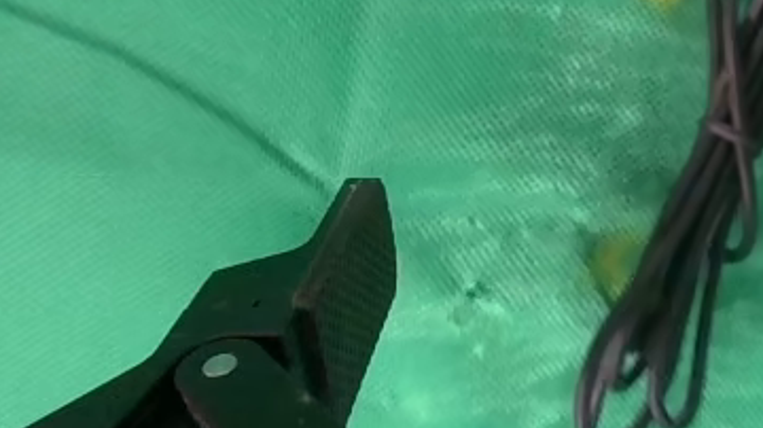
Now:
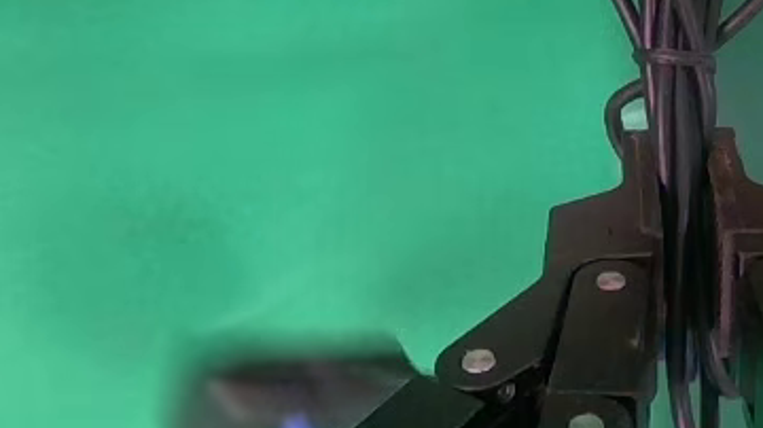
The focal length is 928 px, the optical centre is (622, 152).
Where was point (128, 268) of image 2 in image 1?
out of view
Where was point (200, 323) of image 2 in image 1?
out of view
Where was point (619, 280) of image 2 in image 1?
on the gripper
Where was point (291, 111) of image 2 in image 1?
out of view
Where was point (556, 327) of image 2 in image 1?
on the gripper
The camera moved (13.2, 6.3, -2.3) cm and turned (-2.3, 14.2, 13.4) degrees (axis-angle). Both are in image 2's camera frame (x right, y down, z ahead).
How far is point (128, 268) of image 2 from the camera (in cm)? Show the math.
Same point in image 1: out of view, so can't triangulate
Estimated depth ~ 24.7 cm
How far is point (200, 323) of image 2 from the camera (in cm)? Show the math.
Same point in image 1: out of view, so can't triangulate
Estimated depth ~ 25.8 cm
